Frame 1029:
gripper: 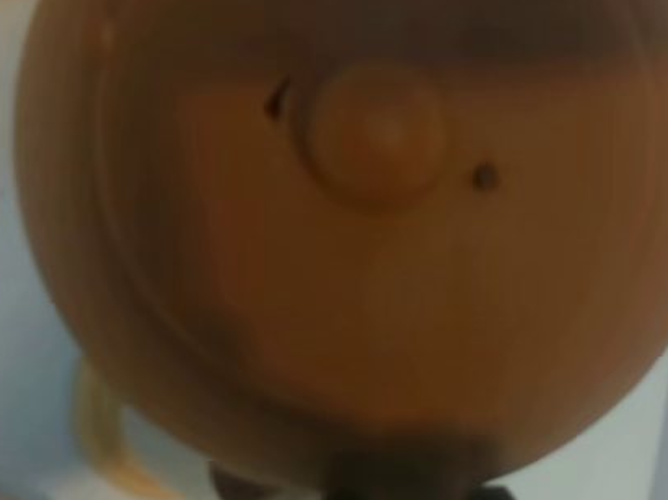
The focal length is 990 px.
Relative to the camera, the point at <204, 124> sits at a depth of 12.0 cm.
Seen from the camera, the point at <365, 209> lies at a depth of 12.0 cm.
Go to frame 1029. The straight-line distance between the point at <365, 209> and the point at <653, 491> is 41.5 cm.
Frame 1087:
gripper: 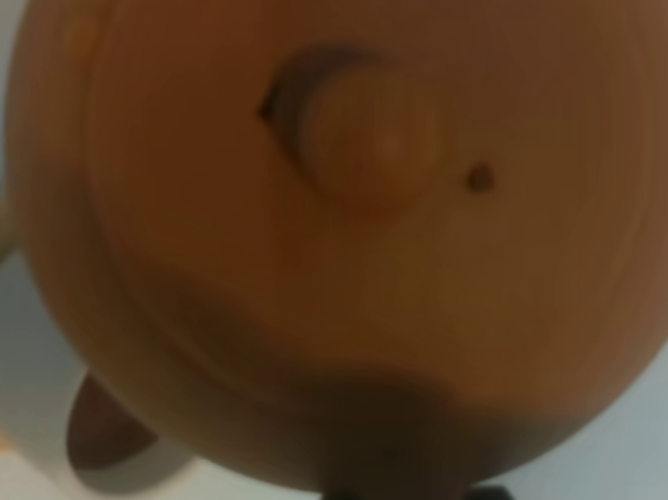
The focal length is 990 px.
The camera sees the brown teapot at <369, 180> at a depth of 11.6 cm.
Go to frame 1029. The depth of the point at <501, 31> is 12.3 cm.
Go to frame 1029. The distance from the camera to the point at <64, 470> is 24.1 cm.
